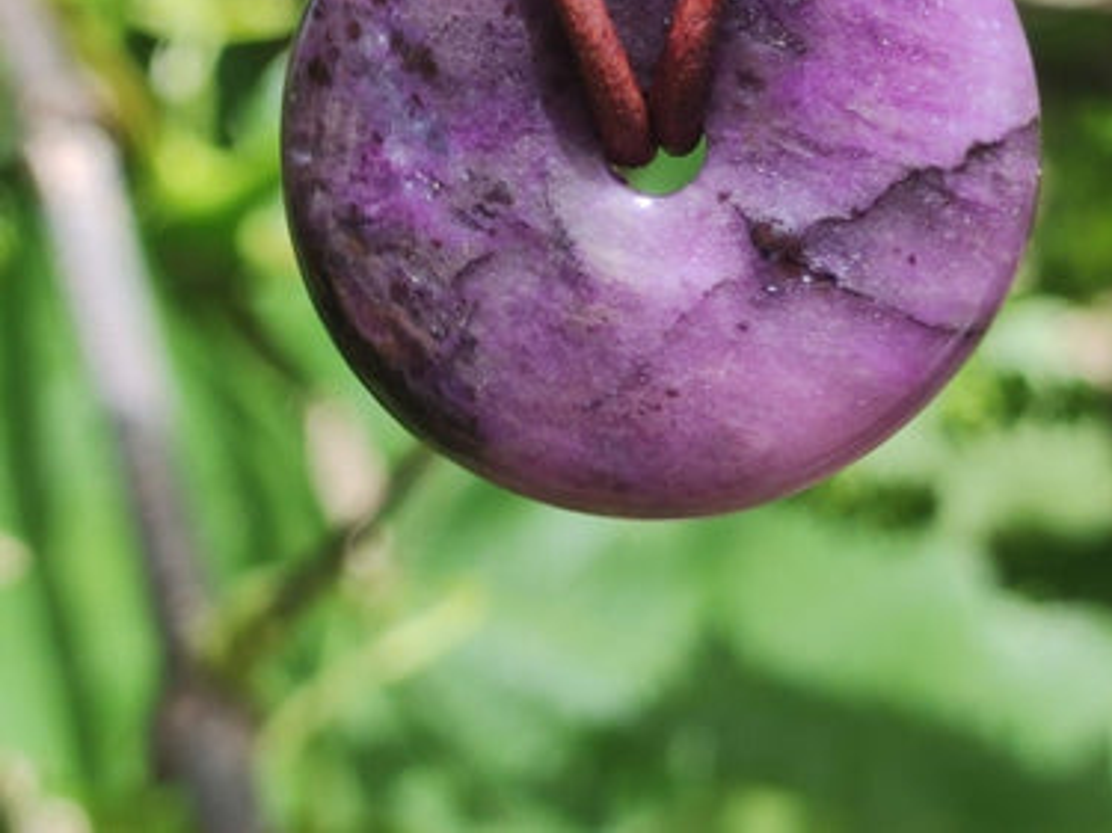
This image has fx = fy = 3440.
Distance of the round stone pendant at column 695, row 271 from the lens?

16.0 centimetres

Length of the straight line joining the round stone pendant at column 695, row 271 and the point at column 808, row 250?

0.5 centimetres

Is the point at column 808, row 250 less than 7 centimetres from the camera? True or false?

false

Estimate the camera's range to the point at column 487, row 286.

16.1 centimetres

Give the depth of the point at column 849, row 386 relative to the camera.

16.2 centimetres

What's the straight distance from the point at column 748, row 472 over to the point at column 849, row 386?

0.6 centimetres

What's the distance from my viewpoint to the point at column 748, row 472?

16.2 centimetres

